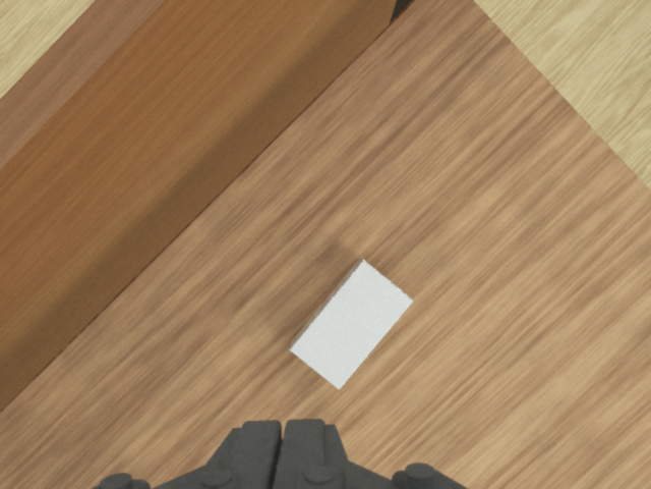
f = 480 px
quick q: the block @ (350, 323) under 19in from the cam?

yes

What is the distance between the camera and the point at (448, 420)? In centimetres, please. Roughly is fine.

Roughly 38cm from the viewpoint.

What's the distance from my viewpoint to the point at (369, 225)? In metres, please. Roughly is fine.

Its depth is about 0.37m.

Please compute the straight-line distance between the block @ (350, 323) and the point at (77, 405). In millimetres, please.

231mm or so.

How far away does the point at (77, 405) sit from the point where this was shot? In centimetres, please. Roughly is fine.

Approximately 38cm.

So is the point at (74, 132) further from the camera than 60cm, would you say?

no

